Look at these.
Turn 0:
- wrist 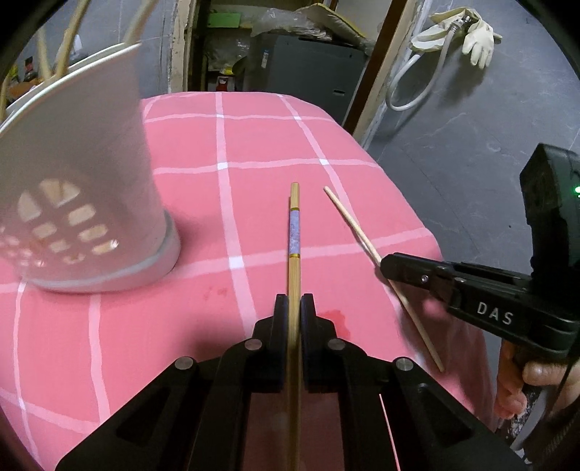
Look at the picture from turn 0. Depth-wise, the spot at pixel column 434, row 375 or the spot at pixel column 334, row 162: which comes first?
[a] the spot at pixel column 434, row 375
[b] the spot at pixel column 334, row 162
a
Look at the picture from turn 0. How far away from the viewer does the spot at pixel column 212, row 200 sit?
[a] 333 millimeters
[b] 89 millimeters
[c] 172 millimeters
c
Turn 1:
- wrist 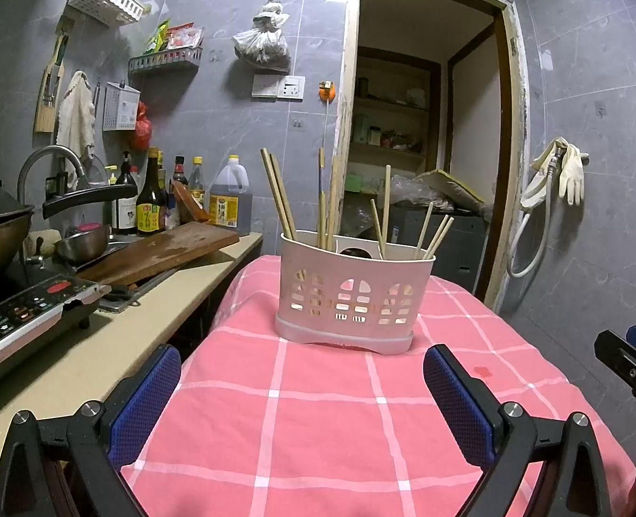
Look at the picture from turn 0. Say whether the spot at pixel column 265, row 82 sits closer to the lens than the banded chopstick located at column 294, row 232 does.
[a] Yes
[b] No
b
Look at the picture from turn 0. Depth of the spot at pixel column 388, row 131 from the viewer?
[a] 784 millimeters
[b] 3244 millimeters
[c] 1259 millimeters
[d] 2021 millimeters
a
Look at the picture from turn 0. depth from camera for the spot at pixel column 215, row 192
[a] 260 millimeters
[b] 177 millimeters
b
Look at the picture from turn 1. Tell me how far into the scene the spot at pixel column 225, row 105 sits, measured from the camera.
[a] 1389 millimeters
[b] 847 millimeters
b
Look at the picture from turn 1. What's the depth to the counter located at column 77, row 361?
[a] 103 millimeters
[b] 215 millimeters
b
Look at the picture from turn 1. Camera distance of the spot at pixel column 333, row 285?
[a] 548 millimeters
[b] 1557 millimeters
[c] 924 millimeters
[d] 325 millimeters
d
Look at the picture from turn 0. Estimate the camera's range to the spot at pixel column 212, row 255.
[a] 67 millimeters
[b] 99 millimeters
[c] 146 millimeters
c
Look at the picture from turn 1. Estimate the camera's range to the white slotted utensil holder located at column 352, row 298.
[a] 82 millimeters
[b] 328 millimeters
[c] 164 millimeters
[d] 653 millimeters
b
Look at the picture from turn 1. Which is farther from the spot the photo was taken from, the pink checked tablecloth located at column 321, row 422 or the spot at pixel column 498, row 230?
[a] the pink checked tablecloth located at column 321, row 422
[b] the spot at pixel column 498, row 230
b
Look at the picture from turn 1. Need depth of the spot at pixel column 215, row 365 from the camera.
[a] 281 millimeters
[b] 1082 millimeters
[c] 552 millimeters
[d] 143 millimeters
a
